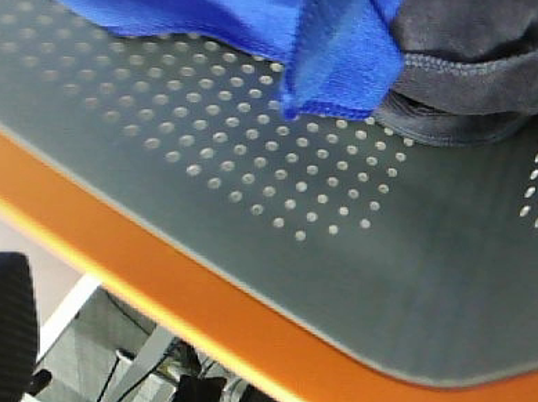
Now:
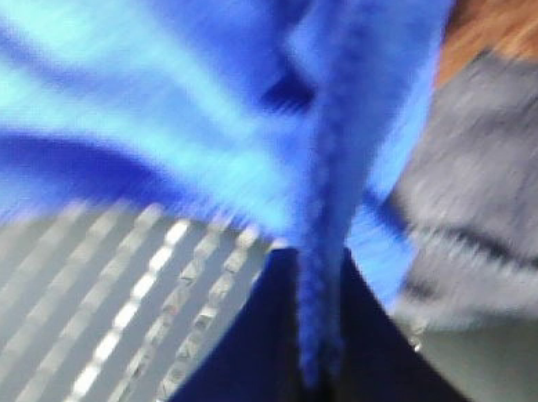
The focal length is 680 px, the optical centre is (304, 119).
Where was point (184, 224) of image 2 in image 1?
[254, 63]
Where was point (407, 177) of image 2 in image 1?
[402, 16]
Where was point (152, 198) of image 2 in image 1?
[236, 38]
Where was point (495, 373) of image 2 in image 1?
[459, 171]
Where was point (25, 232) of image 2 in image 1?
[155, 52]
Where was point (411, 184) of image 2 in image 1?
[405, 19]
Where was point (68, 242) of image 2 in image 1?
[181, 61]
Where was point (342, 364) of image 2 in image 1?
on the gripper
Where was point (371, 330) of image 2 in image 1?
on the gripper
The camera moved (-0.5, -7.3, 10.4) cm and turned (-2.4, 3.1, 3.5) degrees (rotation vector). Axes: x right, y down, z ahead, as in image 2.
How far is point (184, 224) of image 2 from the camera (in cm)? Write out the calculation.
Match in image 1: (254, 63)
Lens distortion: small
Corrected for the turn = (254, 63) rotated by (2.4, -3.1, -3.5) degrees = (212, 38)
Parallax in y = 38 - 224 = -186 px
Pixels from centre = 38 - 119 = -81 px
Depth = (focal length × move down - pixels from centre × move ahead) / parallax = (680 × (-7.3) - (-81) × 10.4) / (-186) = (-4964 - (-842.4)) / (-186) = -4121.6 / (-186) = 22.2 cm
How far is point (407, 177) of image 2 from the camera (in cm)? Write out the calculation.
Match in image 1: (402, 16)
Lens distortion: small
Corrected for the turn = (402, 16) rotated by (2.4, -3.1, -3.5) degrees = (358, -17)
Parallax in y = -17 - 177 = -194 px
Pixels from centre = -17 - 119 = -136 px
Depth = (focal length × move down - pixels from centre × move ahead) / parallax = (680 × (-7.3) - (-136) × 10.4) / (-194) = (-4964 - (-1414.4)) / (-194) = -3549.6 / (-194) = 18.3 cm
